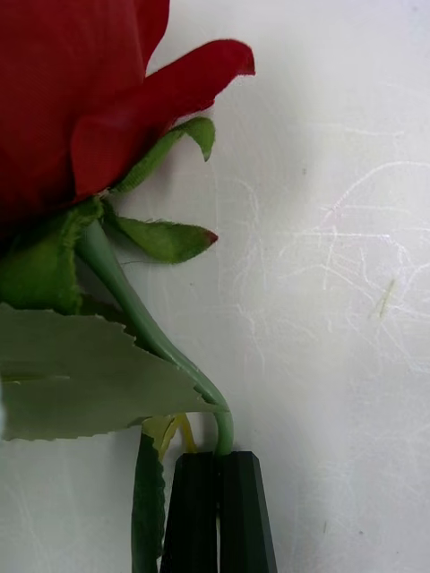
From where the picture was taken, the point at (x=34, y=538) is about 10.9 centimetres away.
Measured from the camera, the point at (x=299, y=99) is 9.6 centimetres away.
From where the picture was taken, the point at (x=382, y=331) is about 10.0 centimetres away.
The distance of the point at (x=302, y=238) from the point at (x=327, y=533) is about 8.9 centimetres.
The distance separating the point at (x=355, y=284) and the point at (x=382, y=331) is roughly 1.6 centimetres.
